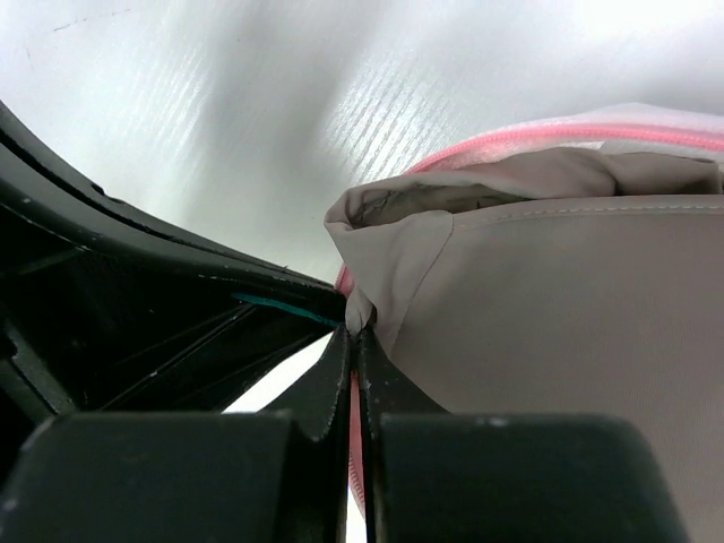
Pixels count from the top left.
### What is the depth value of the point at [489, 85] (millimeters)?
161 millimeters.

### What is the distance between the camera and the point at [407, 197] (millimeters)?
142 millimeters.

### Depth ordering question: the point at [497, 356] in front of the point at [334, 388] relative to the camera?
Nope.

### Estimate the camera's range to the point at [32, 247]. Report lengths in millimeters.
91 millimeters.

